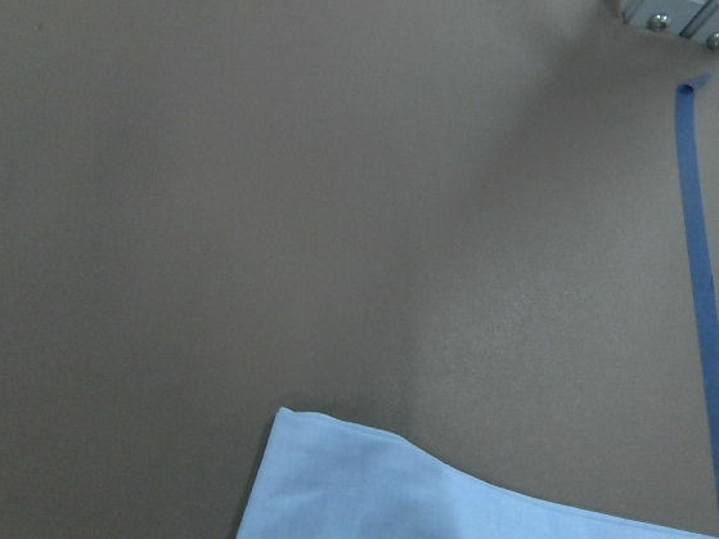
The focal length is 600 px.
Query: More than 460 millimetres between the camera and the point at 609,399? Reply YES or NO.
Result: NO.
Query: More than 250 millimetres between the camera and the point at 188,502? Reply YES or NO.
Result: NO.
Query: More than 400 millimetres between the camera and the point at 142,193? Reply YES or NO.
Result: NO.
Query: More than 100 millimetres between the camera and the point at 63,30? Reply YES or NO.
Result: YES.
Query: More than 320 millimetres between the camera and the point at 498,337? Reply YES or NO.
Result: NO.
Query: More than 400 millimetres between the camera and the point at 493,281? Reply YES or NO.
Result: NO.
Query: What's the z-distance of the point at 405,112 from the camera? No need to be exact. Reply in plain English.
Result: Maybe 249 millimetres.
